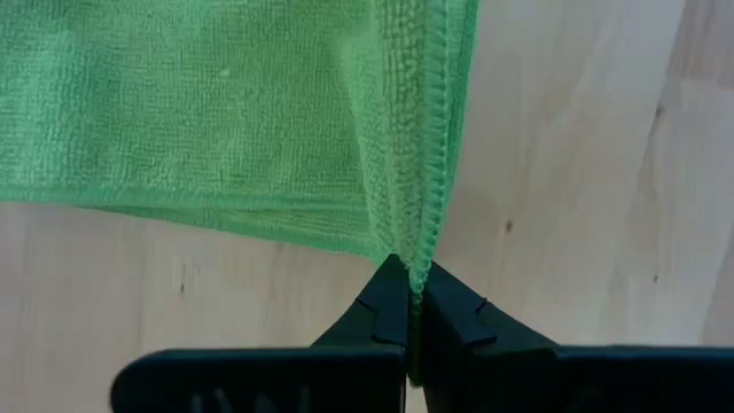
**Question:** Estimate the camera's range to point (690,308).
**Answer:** 163 mm

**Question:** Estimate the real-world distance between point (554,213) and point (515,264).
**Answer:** 26 mm

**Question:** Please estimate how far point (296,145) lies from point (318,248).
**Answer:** 41 mm

